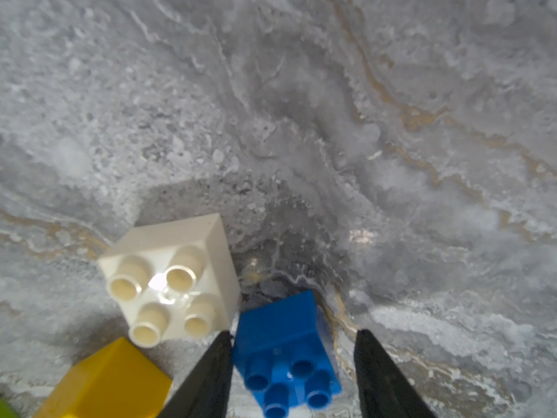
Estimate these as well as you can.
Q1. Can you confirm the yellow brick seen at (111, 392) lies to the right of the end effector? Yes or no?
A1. no

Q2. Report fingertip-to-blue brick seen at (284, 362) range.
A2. 0.5 inches

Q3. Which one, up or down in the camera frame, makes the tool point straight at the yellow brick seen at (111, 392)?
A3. down

